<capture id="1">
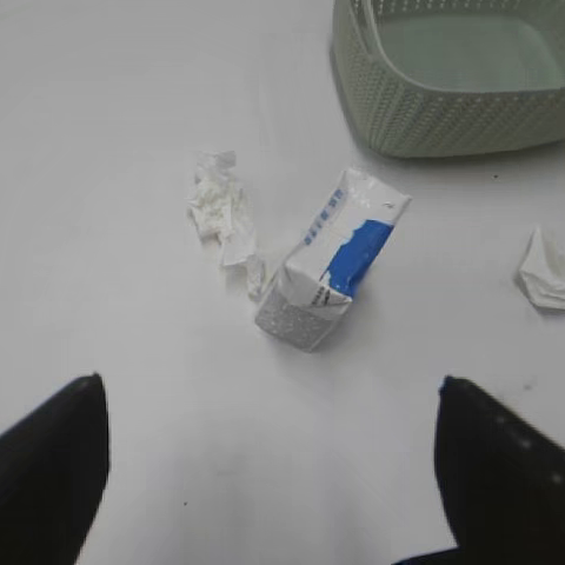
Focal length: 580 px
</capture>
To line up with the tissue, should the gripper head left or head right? right
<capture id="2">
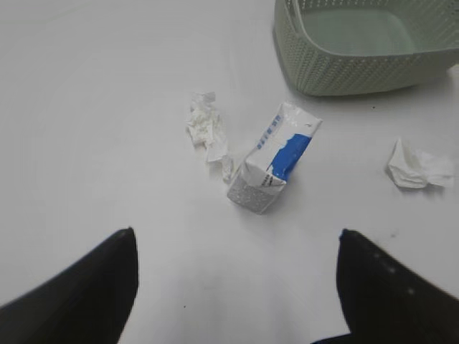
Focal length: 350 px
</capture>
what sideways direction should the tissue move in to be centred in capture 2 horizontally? left
